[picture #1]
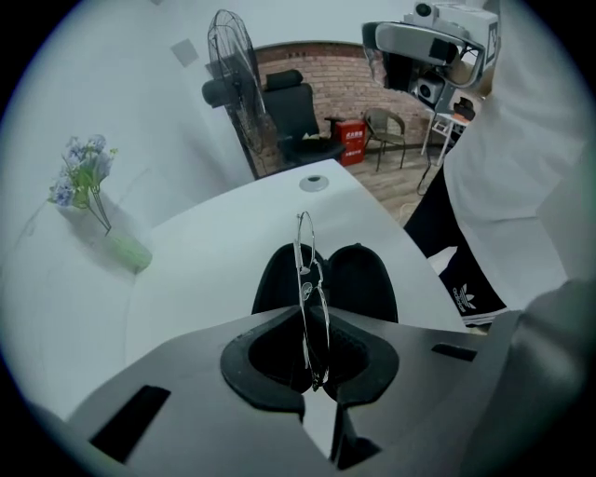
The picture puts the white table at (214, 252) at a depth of 23.8 centimetres.
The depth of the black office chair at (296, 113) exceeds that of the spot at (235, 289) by 85.2 centimetres.
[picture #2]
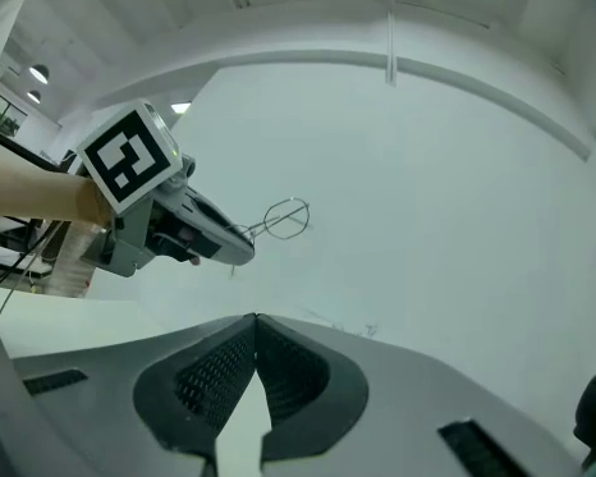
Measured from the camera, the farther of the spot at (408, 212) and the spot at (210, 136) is the spot at (210, 136).
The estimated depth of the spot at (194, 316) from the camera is 54.0 centimetres.
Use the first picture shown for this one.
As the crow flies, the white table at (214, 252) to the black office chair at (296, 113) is 143.7 centimetres.
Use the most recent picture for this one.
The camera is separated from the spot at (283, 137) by 64.4 centimetres.
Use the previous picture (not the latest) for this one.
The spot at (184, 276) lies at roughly 21.6 centimetres from the camera.
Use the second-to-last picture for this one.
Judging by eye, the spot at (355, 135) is 136.8 centimetres from the camera.
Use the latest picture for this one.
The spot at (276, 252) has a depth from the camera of 55.8 centimetres.
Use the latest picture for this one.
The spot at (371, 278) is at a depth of 51.0 centimetres.
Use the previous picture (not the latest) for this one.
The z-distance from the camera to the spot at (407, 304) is 14.5 centimetres.
